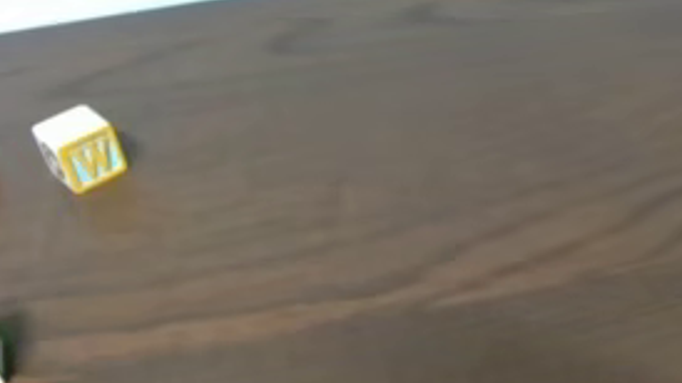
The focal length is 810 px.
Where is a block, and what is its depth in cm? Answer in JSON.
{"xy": [75, 135], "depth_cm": 40.2}
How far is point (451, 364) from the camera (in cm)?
30.8
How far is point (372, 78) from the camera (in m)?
0.48
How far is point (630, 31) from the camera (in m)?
0.50
